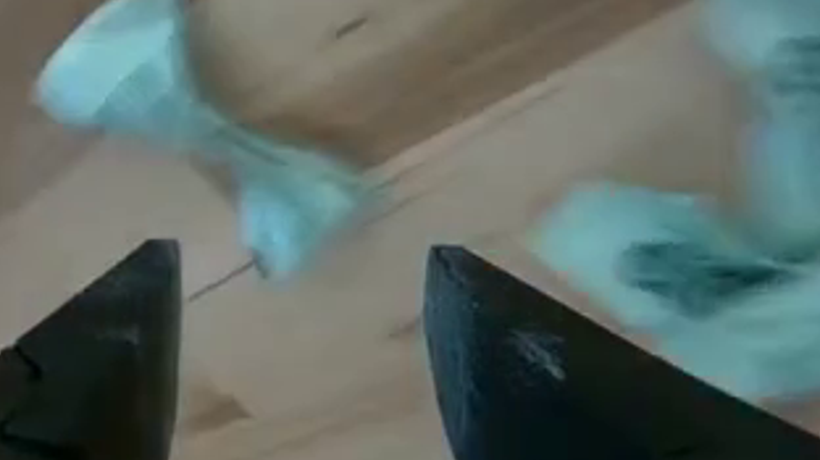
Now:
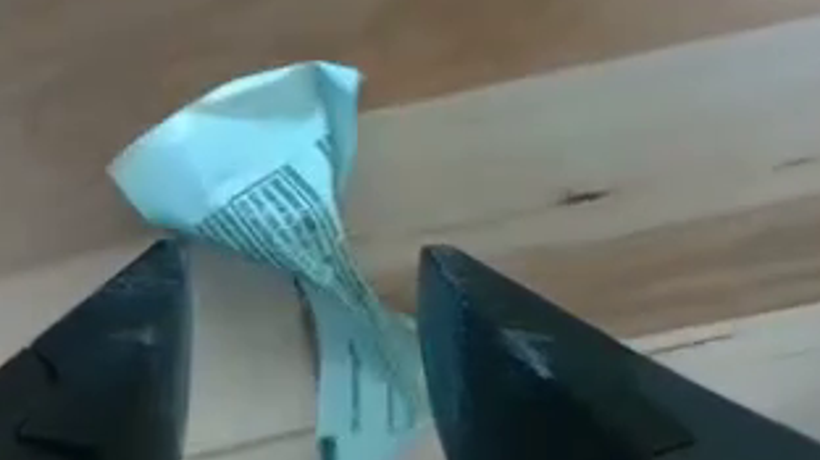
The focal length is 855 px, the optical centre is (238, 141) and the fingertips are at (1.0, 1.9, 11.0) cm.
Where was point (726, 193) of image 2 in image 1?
out of view
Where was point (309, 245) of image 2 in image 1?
[170, 118]
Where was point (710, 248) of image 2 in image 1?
[486, 27]
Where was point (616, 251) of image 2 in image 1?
[402, 55]
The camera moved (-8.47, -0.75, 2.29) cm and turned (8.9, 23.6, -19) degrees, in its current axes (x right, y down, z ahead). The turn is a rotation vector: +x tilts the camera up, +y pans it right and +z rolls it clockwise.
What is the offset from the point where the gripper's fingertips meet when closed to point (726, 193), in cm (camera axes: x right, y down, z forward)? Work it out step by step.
Match in image 1: out of view, so can't triangulate
Estimated depth ~ 11.7 cm
Right of the camera = (x - centre x) * depth / focal length = (726 - 238) * 11.7 / 855 = 6.7 cm
Down from the camera = (y - centre y) * depth / focal length = (193 - 141) * 11.7 / 855 = 0.7 cm
Offset = (right, down, depth) - fingertips = (6.7, 0.7, 11.7) - (1.0, 1.9, 11.0) = (5.7, -1.2, 0.7) cm
Between the fingers? no
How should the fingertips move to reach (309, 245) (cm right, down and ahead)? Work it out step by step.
Match in image 1: (170, 118)
Lens distortion: small
Without the rotation = (170, 118) rotated by (-8.9, -23.6, 19) degrees = (-225, 168)
Disparity in x = -225 - 309 = -534 px
Pixels from centre = -225 - 238 = -463 px
Depth = (focal length * move right - pixels from centre * move ahead) / disparity = (855 * (-8.47) - (-463) * 2.29) / (-534) = (-7241.85 - (-1060.27)) / (-534) = -6181.58 / (-534) = 11.6 cm
Right of the camera = (x - centre x) * depth / focal length = (309 - 238) * 11.6 / 855 = 1.0 cm
Down from the camera = (y - centre y) * depth / focal length = (245 - 141) * 11.6 / 855 = 1.4 cm
Offset = (right, down, depth) - fingertips = (1.0, 1.4, 11.6) - (1.0, 1.9, 11.0) = (0.0, -0.5, 0.6) cm
Between the fingers? maybe
